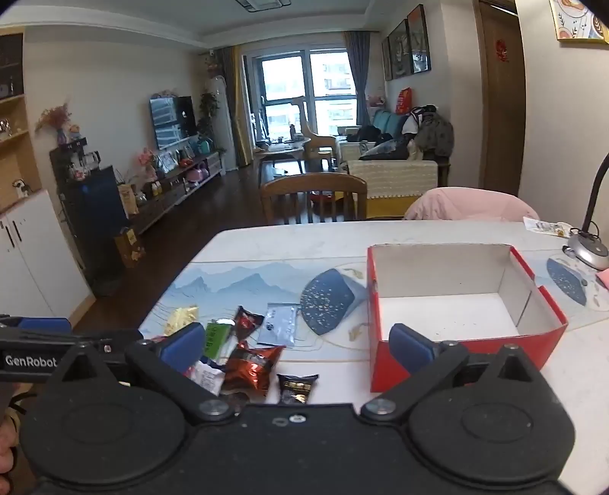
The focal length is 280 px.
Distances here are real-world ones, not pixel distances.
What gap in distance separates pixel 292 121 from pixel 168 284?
3946 mm

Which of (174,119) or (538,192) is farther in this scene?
(174,119)

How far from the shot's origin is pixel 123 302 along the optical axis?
1795 millimetres

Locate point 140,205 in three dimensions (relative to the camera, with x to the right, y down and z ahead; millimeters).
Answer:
(-1688, -571, 2630)

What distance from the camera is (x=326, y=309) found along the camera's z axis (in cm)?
50.3

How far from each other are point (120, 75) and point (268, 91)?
9.394ft

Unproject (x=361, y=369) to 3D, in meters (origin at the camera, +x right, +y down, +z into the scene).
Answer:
(0.089, 0.160, 0.382)

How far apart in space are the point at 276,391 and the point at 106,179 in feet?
7.998

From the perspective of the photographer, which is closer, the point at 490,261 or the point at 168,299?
the point at 490,261

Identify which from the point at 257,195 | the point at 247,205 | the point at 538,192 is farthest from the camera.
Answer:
the point at 257,195

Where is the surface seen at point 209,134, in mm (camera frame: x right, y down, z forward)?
(-1539, -2129, 4361)

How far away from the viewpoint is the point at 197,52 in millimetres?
3682

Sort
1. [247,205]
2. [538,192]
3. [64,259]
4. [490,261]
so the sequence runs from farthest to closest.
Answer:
[247,205] > [64,259] > [538,192] > [490,261]

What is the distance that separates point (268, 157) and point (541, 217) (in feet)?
10.725

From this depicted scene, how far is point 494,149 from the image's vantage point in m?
1.859

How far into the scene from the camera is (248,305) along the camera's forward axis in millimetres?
534

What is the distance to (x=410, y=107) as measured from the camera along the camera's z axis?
2.723 m

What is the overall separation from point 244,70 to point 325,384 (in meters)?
5.370

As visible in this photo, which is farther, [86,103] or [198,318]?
[86,103]

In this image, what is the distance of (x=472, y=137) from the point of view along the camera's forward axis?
184.4cm

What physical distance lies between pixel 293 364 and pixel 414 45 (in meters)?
3.132

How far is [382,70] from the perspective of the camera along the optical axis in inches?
152.87

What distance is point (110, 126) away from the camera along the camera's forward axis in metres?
2.301
